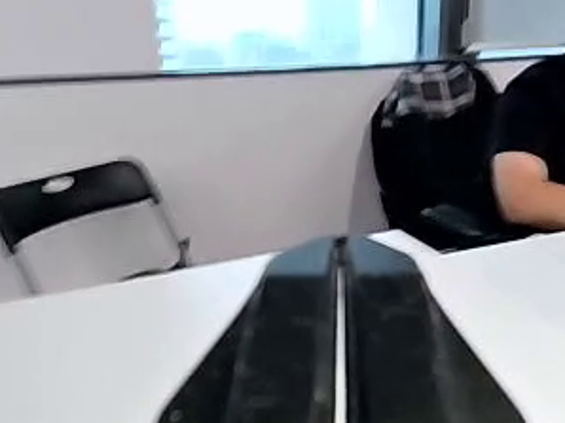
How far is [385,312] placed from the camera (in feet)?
0.228

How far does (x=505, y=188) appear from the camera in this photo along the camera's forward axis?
0.886 meters

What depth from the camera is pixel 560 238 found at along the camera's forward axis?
76.0cm

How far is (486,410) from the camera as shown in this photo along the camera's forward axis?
6.0 centimetres

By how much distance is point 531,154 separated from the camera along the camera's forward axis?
2.946 ft

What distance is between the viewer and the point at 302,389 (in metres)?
0.061

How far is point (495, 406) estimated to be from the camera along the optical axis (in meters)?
0.060

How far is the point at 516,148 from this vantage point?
2.989 feet
